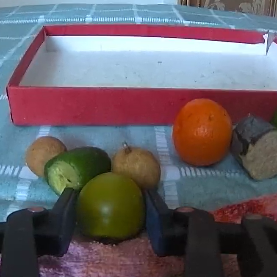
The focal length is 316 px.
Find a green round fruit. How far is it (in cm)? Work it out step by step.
Position in the image: (111, 206)
Opposite edges: (108, 172), (112, 241)
Apparent span = √((112 − 108)² + (241 − 172)²) = 69 px
Real span ≈ 3.2 cm
Distance from the camera = focal length × real span ÷ apparent span = 316 × 3.2 ÷ 69 = 14.7 cm
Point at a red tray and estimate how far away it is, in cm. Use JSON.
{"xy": [163, 106], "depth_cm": 23.3}
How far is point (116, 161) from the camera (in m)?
0.179
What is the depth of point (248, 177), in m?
0.191
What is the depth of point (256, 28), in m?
0.556
